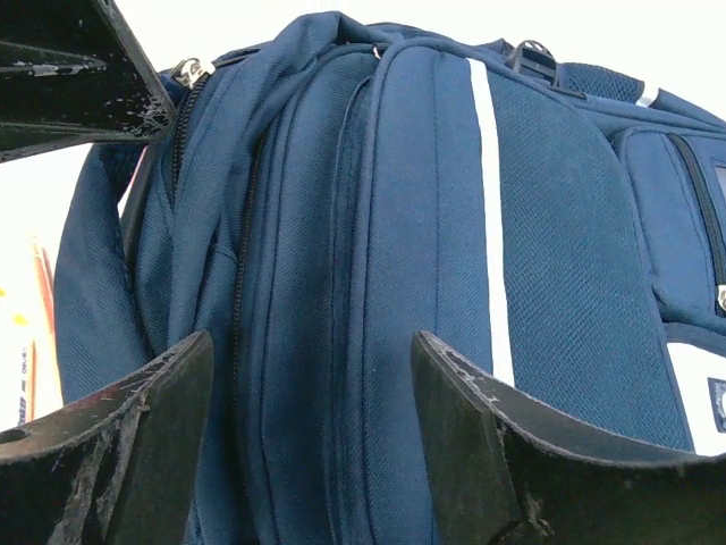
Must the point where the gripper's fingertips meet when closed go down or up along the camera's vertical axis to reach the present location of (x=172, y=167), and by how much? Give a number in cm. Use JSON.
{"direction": "up", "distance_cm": 5.5}

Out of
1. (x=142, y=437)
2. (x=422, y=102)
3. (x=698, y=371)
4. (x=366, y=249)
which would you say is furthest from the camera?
(x=698, y=371)

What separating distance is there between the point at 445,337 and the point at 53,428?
122mm

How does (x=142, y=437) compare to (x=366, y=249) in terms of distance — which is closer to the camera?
(x=142, y=437)

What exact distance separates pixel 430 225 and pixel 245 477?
0.104 meters

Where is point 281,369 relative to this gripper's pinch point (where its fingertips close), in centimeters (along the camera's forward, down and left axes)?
(0.2, 0.8, 1.0)

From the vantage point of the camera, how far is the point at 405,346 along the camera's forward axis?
0.158 meters

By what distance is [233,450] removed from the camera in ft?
0.491

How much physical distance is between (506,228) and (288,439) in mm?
118

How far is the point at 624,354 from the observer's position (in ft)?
0.676

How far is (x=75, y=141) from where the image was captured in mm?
129

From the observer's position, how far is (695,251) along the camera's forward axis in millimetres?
259

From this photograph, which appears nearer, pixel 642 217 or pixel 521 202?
pixel 521 202

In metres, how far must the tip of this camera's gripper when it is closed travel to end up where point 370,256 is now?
0.035

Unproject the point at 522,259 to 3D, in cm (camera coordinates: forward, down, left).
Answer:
(20.0, -0.5, -6.3)

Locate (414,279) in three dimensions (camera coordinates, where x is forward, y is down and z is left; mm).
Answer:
(168, 2, -17)

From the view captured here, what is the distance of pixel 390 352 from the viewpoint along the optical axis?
0.154 m

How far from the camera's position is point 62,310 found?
0.154 metres

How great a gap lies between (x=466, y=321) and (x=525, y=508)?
0.107 metres

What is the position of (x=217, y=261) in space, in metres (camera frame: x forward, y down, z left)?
(0.153, -0.003, 0.046)

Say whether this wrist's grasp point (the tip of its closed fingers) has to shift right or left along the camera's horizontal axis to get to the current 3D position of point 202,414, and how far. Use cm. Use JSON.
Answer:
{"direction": "left", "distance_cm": 2.8}

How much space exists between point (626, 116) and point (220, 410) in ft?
0.911

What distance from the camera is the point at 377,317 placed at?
15.6cm

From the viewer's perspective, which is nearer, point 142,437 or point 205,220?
point 142,437

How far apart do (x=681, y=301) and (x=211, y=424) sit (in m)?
0.223

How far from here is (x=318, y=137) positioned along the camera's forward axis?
0.181 m

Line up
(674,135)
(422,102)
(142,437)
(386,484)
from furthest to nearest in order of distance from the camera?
(674,135) → (422,102) → (386,484) → (142,437)
